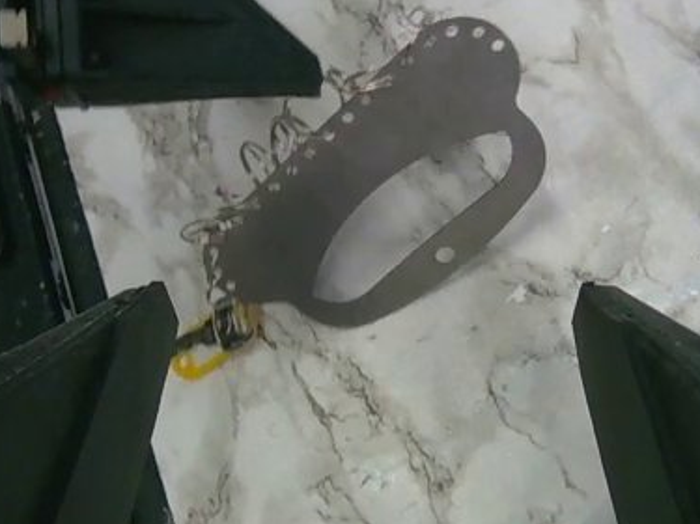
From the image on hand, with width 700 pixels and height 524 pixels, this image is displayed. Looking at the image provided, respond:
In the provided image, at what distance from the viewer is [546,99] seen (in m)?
0.315

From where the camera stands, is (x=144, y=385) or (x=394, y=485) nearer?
(x=144, y=385)

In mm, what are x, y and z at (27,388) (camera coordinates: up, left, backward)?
(-16, 41, -97)

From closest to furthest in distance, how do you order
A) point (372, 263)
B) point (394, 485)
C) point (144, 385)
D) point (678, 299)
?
point (144, 385) < point (678, 299) < point (394, 485) < point (372, 263)

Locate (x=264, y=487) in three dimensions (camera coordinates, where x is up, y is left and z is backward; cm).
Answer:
(-9.4, 3.5, -31.4)

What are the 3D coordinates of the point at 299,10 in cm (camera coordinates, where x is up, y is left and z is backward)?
(13.3, 2.7, -38.1)

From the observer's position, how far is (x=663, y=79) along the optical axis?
0.977ft

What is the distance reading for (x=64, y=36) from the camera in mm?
215

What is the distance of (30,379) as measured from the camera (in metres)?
0.099

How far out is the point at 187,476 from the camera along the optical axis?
0.329 meters

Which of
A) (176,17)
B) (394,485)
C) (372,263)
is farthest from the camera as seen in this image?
(372,263)

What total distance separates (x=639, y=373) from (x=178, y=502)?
263 mm

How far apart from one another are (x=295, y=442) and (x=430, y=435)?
0.058 m

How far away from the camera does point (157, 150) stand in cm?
38.9

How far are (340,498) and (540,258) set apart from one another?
0.414 ft

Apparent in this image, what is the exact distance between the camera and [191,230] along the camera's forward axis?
36.5 cm

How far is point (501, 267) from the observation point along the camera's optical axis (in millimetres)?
302

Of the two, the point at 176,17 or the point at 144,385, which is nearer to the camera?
the point at 144,385

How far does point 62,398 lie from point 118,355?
2.0 cm

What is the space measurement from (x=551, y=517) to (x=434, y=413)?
0.058 m

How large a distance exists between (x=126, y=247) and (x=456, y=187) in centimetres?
17.2

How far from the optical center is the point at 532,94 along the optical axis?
1.044ft

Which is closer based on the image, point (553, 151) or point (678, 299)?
point (678, 299)
